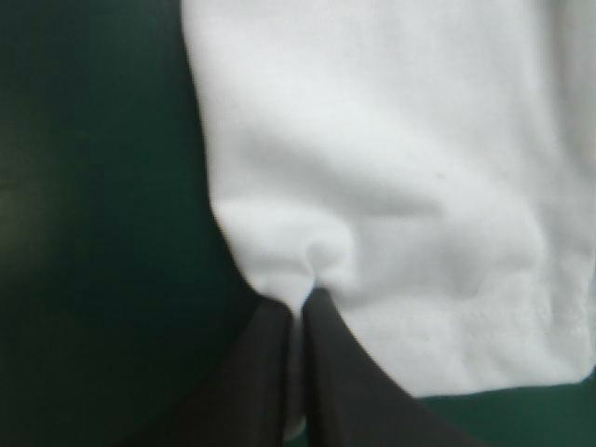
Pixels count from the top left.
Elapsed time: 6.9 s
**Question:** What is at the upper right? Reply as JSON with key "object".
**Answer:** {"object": "white cloth"}

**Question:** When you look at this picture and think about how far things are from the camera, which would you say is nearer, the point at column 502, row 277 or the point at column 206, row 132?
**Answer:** point at column 206, row 132

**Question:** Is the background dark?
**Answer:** Yes, the background is a dark green.

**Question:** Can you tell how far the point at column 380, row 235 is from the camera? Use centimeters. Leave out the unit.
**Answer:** 12.5

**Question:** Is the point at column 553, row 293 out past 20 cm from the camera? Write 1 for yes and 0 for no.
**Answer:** 0

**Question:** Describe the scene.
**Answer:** A crumpled piece of white fabric lies over a dark green surface, seen close up and slightly blurred. Dark gripper tips meet the fabric near the bottom of the picture, where it is bunched up.

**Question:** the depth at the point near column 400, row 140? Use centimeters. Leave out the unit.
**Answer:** 12.0

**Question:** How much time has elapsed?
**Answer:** The elapsed time is 6.9 seconds.

